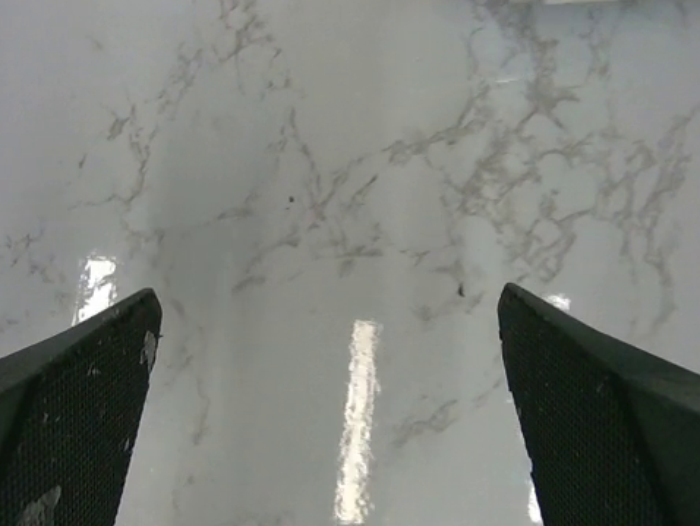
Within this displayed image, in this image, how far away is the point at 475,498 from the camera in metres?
0.30

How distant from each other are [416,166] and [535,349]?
0.595 ft

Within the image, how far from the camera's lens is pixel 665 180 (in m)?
0.34

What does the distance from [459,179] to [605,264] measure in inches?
3.92

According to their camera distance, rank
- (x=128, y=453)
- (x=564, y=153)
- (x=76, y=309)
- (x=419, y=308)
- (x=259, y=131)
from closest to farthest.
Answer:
(x=128, y=453) → (x=76, y=309) → (x=259, y=131) → (x=419, y=308) → (x=564, y=153)

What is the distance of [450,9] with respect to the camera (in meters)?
0.30

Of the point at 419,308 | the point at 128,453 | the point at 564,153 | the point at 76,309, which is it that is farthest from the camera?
the point at 564,153

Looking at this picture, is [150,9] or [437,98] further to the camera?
[437,98]

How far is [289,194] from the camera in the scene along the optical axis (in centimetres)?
27.8

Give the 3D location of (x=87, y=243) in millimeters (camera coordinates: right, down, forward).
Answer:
(-118, -9, 253)

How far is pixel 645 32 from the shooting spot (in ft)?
1.10

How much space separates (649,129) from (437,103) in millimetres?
135

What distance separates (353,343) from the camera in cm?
28.6

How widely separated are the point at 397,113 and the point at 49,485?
9.47 inches

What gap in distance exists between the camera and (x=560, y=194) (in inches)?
12.52

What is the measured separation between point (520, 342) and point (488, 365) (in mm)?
173

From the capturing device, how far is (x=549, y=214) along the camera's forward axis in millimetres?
316

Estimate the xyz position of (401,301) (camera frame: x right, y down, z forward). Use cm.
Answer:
(2.6, 1.9, 29.3)

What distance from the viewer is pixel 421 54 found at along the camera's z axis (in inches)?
11.69

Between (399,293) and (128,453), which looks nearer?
(128,453)

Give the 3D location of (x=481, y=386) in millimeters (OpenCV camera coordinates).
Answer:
(68, 64, 304)

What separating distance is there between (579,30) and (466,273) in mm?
157

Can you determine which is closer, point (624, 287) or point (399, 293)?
point (399, 293)
